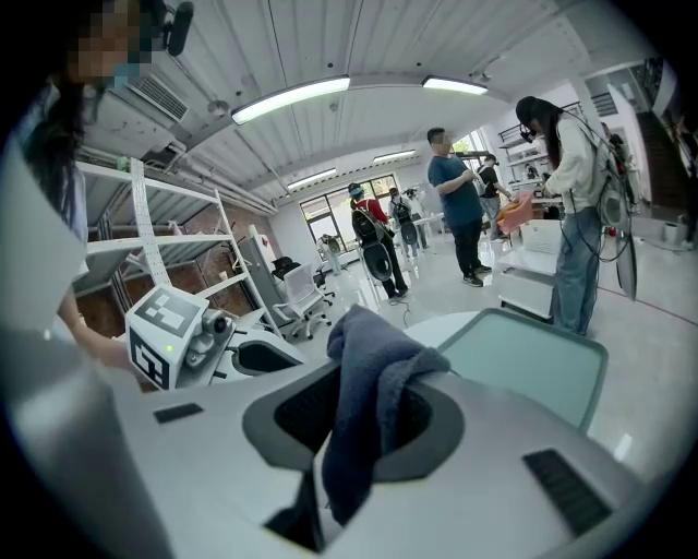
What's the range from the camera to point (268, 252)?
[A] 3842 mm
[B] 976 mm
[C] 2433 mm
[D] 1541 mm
C
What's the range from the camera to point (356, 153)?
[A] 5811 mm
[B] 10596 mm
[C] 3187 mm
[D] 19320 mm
C
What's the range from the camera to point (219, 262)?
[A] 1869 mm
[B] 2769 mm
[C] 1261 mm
A
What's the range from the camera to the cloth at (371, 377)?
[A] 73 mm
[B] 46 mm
A
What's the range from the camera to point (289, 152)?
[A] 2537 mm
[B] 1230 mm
A
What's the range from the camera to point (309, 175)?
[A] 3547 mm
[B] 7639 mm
A
